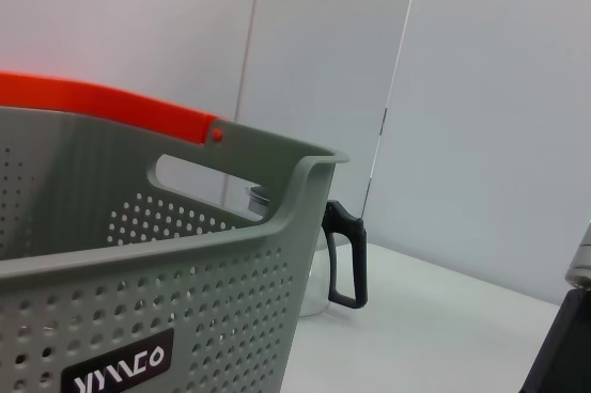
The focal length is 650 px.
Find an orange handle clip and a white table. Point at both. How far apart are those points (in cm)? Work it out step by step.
Orange handle clip: pixel (108, 97), depth ~ 50.4 cm
White table: pixel (429, 351), depth ~ 64.6 cm
Offset across the image ~ 34.6 cm
Depth offset = 64.6 - 50.4 = 14.2 cm
Straight-line distance = sqrt(offset across the image**2 + depth offset**2) = sqrt(34.6**2 + 14.2**2) = 37.4 cm
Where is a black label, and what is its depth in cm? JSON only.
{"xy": [119, 376], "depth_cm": 27.3}
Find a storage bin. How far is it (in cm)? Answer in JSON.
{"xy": [161, 331], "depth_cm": 28.8}
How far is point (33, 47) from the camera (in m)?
0.473
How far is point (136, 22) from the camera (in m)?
0.541
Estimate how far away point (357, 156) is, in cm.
96.6
